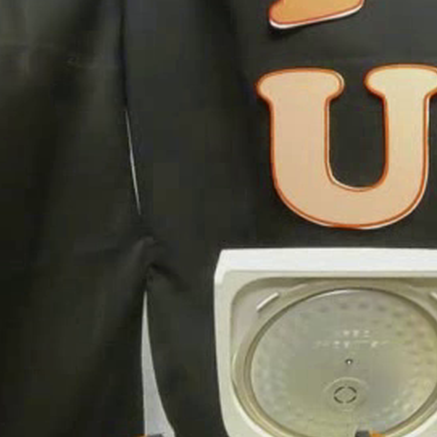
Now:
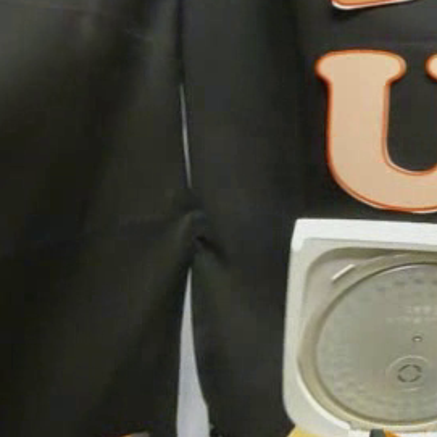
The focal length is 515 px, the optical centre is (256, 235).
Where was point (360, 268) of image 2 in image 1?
[284, 297]
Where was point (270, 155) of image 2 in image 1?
[216, 179]
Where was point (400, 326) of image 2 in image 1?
[330, 350]
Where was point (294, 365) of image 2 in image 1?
[230, 391]
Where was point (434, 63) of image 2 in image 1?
[372, 78]
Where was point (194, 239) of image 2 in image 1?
[147, 265]
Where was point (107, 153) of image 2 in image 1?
[52, 184]
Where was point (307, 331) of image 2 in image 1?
[238, 359]
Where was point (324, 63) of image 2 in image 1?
[264, 84]
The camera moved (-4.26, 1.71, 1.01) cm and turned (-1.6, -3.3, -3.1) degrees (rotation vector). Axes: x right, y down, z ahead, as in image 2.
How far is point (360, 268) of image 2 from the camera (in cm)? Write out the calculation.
In image 1: (284, 297)
Lens distortion: too large to triangulate
Depth by eye: about 42.7 cm
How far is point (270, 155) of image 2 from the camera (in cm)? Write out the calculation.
In image 1: (216, 179)
Lens distortion: too large to triangulate
Depth by eye: about 101.4 cm
